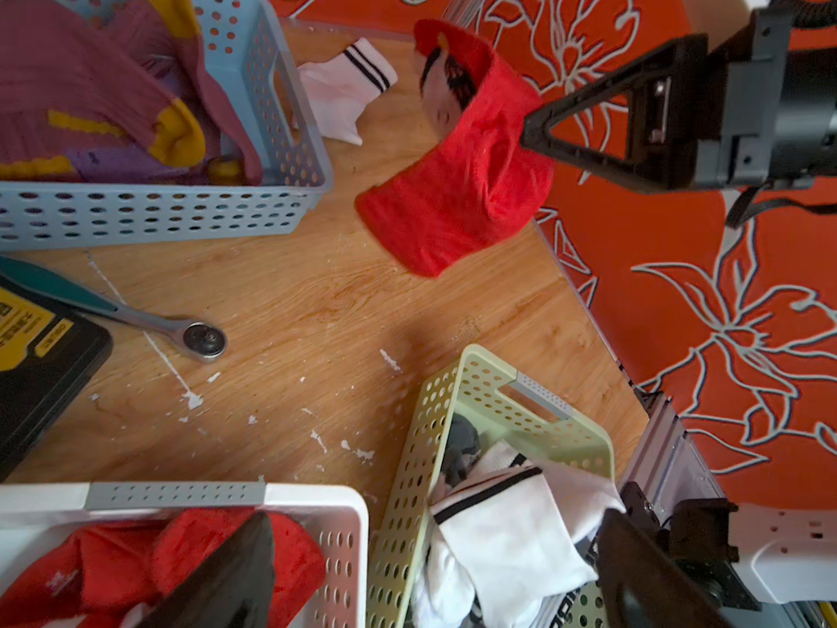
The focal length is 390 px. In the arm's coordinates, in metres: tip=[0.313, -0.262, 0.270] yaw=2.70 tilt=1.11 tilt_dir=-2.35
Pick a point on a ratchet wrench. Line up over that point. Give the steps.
Ratchet wrench: at (142, 316)
Where the gripper would land: (238, 545)
Error right in the image ≈ -0.100 m
Error up in the image ≈ 0.136 m
Image right, in the arm's axes = (cos(yaw), sin(yaw)) = (cos(2.70), sin(2.70)) = (-0.904, 0.427)
Image up, in the arm's axes = (-sin(yaw), cos(yaw)) = (-0.427, -0.904)
Move = error right · image right + error up · image up = -0.100 · (-0.904, 0.427) + 0.136 · (-0.427, -0.904) = (0.032, -0.166) m
Target = tip + move = (0.313, -0.262) + (0.032, -0.166) = (0.345, -0.428) m
Distance to move = √(0.032² + (-0.166)²) = 0.169 m
Already lined up (within 0.02 m)? 0.169 ≥ 0.02, so no
